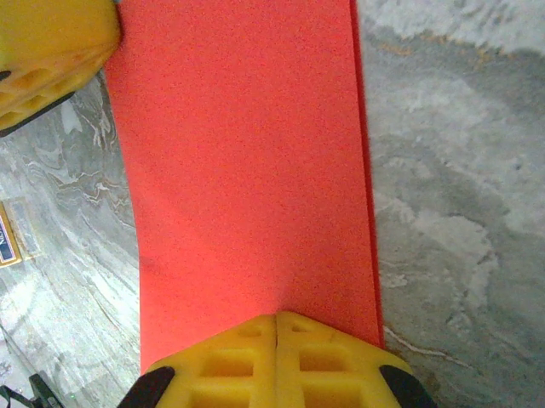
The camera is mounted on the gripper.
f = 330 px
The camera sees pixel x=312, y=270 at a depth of 81 millimeters.
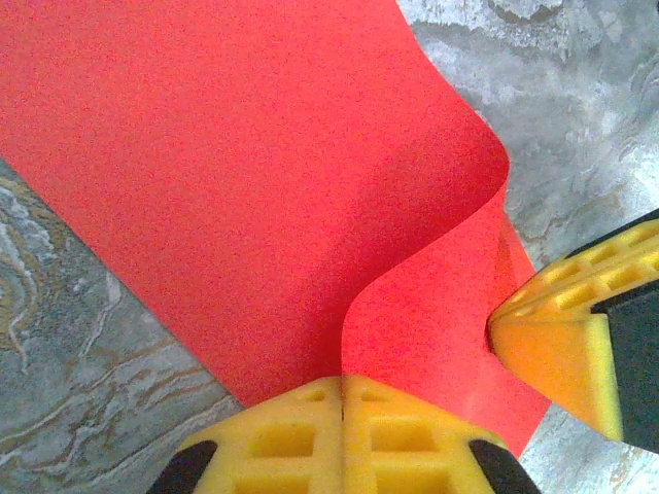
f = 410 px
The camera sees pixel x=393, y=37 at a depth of 110 millimeters.
